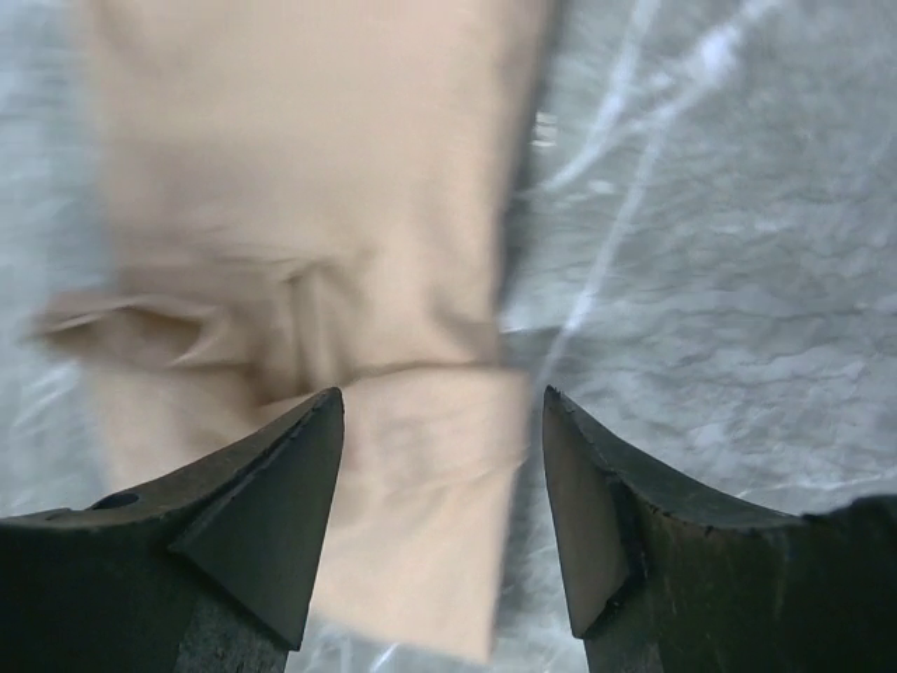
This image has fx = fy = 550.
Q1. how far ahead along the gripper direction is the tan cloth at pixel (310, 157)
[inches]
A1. About 4.6 in along the axis.

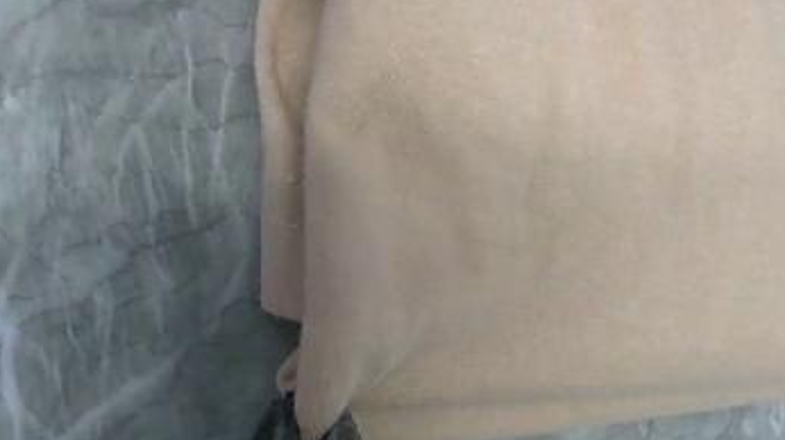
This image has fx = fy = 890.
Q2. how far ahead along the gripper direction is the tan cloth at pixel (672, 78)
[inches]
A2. About 2.4 in along the axis.

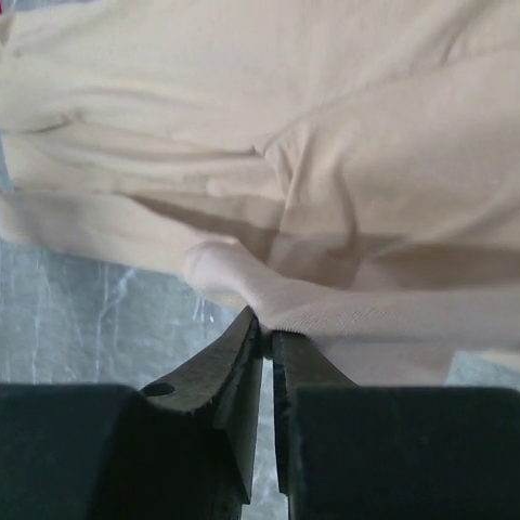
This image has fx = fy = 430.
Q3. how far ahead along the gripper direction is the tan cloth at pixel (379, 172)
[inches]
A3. About 4.4 in along the axis.

